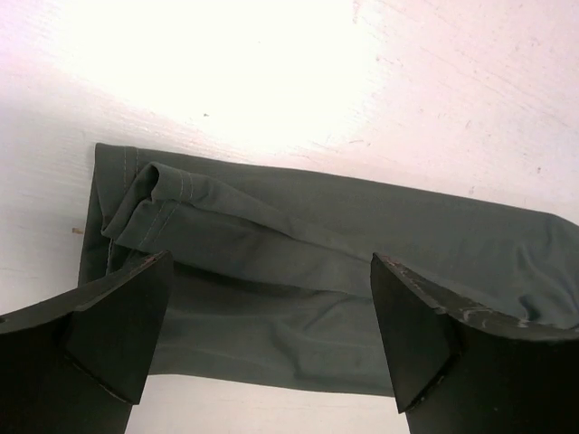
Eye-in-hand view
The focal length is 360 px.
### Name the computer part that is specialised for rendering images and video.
The graphics card (GPU)

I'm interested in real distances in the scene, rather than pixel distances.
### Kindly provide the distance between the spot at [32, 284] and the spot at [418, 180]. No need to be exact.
The distance is about 266mm.

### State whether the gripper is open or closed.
The gripper is open.

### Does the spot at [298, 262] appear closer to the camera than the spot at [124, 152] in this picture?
nope

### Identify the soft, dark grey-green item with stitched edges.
A piece of folded cloth, possibly a garment

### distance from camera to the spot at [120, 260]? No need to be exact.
Roughly 213mm from the viewpoint.

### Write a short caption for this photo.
Gripper above dark folded fabric on a pale surface

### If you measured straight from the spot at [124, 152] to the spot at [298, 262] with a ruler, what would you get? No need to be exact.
My estimate is 132mm.

